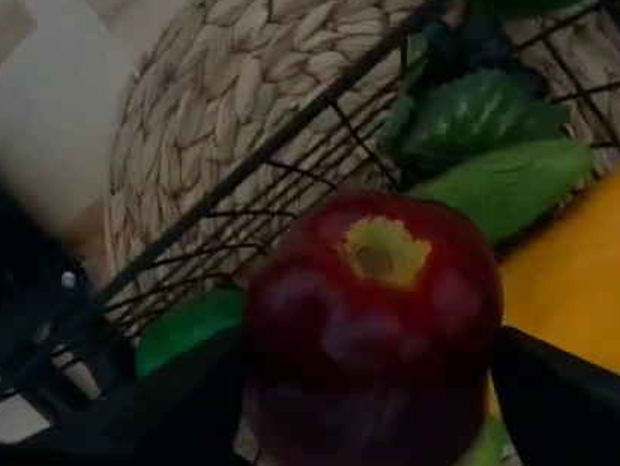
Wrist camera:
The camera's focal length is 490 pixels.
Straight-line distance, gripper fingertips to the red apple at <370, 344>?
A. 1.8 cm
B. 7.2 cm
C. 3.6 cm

A

